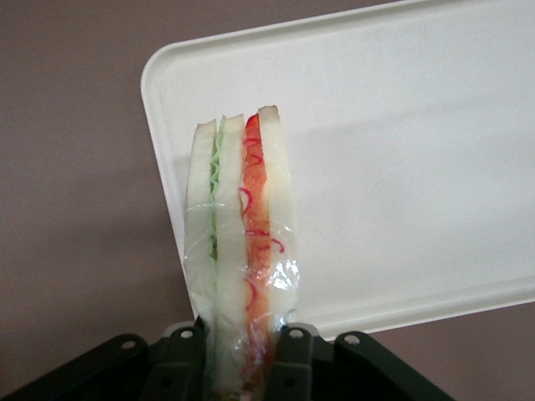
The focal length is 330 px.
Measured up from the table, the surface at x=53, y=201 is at 0.000 metres.
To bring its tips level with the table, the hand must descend 0.123 metres.
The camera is 0.278 metres above the table.
